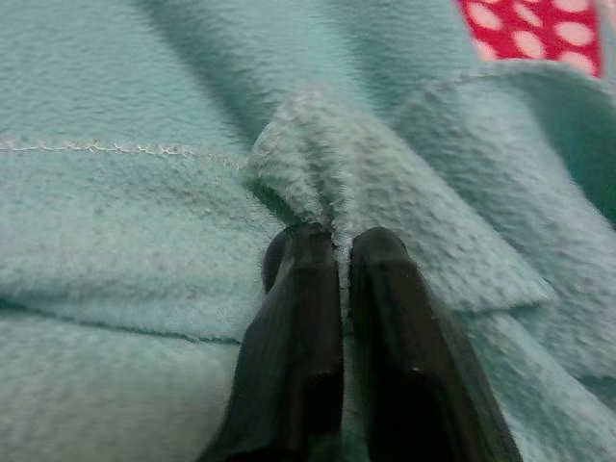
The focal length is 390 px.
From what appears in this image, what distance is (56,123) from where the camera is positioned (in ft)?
0.31

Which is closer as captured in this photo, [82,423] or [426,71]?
[82,423]

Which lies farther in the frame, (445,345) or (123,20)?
(123,20)

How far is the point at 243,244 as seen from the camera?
0.10 m

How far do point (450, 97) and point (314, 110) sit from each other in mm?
34

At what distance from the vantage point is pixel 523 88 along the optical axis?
96 mm

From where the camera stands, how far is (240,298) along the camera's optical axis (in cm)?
8.9

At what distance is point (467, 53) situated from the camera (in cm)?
10.4

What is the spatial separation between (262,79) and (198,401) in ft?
0.26

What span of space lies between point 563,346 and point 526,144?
4.7cm

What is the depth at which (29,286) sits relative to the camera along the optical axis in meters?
0.07

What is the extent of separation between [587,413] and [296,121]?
0.288 feet

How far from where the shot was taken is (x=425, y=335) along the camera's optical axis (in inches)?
2.42

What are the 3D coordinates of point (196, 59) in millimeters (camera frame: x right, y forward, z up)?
(-31, 105, 46)

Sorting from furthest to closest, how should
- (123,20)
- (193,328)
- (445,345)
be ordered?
(123,20) → (193,328) → (445,345)

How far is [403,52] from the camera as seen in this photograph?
0.353 ft

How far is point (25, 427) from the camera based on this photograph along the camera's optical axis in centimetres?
6.5

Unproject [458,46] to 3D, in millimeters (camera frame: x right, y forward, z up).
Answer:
(41, 106, 50)

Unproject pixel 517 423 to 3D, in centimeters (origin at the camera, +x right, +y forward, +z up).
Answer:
(4.4, 8.2, -4.1)

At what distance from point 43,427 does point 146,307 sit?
2.5cm

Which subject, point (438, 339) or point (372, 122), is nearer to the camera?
point (438, 339)

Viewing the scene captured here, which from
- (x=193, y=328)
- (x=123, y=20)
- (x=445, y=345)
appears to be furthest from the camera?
(x=123, y=20)

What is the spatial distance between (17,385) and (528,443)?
0.10m
